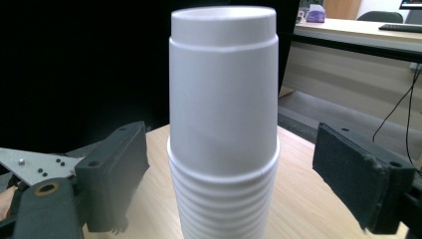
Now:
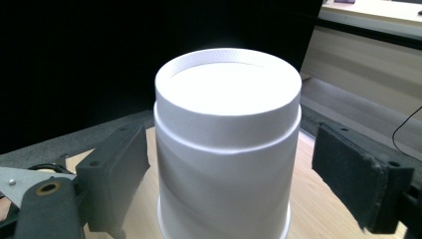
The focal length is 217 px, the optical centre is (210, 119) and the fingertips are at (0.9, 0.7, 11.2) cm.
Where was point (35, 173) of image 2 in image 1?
[43, 157]
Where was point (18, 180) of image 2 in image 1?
[27, 161]
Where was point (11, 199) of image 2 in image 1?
[20, 180]
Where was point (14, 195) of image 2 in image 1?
[23, 174]
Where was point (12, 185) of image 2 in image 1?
[21, 165]
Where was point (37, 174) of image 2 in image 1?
[44, 158]
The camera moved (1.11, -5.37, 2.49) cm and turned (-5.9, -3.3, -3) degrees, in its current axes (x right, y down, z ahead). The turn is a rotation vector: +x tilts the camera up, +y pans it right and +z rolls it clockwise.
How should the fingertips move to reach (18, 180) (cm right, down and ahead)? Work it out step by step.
Match in image 1: (27, 161)
Lens distortion: small
Without the rotation = (27, 161) rotated by (5.9, 3.3, 3) degrees = (48, 128)
Parallax in y = 128 − 180 = -52 px
Pixels from centre = 128 − 119 = 9 px
Depth = (focal length × move down − pixels from centre × move ahead) / parallax = (217 × (-5.37) − 9 × 2.49) / (-52) = (-1165.29 − 22.41) / (-52) = -1187.7 / (-52) = 22.8 cm
Right of the camera ≈ -20.4 cm
Down from the camera ≈ 6.6 cm
Offset = (right, down, depth) − fingertips = (-20.4, 6.6, 22.8) − (0.9, 0.7, 11.2) = (-21.3, 5.9, 11.6) cm
Would the fingertips close on that exact spot? no
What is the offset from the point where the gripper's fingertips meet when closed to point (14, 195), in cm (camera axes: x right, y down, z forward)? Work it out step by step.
Match in image 1: (23, 174)
Lens distortion: small
Without the rotation = (23, 174) rotated by (5.9, 3.3, 3) degrees = (45, 140)
Parallax in y = 140 − 195 = -55 px
Pixels from centre = 140 − 119 = 21 px
Depth = (focal length × move down − pixels from centre × move ahead) / parallax = (217 × (-5.37) − 21 × 2.49) / (-55) = (-1165.29 − 52.29) / (-55) = -1217.58 / (-55) = 22.1 cm
Right of the camera ≈ -20.1 cm
Down from the camera ≈ 7.9 cm
Offset = (right, down, depth) − fingertips = (-20.1, 7.9, 22.1) − (0.9, 0.7, 11.2) = (-21.0, 7.2, 10.9) cm
Would the fingertips close on that exact spot? no
